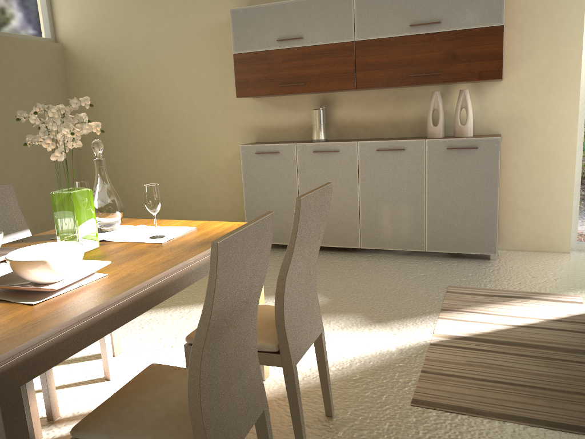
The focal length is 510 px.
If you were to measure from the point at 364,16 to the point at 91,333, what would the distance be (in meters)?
3.60

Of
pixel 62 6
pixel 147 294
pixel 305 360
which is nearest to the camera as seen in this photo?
pixel 147 294

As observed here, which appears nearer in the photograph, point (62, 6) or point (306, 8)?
point (306, 8)

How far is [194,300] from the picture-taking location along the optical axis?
12.0 feet

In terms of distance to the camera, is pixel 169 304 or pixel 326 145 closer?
pixel 169 304

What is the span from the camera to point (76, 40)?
5.72 m

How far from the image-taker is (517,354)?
2.64 metres

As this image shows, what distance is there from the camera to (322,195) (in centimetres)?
189

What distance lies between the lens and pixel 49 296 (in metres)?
1.52

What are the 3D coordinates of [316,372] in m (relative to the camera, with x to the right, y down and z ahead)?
(0.12, 0.78, 2.56)

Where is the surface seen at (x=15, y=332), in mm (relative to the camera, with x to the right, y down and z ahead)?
(-696, 285, 1272)

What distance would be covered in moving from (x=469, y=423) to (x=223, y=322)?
1342 millimetres

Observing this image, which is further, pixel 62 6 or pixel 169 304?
pixel 62 6

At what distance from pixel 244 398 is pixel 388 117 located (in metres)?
3.61

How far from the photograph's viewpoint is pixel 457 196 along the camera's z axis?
13.8 feet

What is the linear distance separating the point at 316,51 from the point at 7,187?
2782 millimetres

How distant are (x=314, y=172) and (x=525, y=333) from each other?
2351 mm

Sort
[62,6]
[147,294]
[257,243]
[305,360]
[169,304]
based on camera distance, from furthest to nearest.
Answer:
[62,6] → [169,304] → [305,360] → [147,294] → [257,243]

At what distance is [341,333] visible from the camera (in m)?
3.00

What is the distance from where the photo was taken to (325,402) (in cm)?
218

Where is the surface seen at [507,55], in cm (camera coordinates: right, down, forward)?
(176, -134, 416)

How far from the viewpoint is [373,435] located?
2.05 m

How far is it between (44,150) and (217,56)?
2221 mm
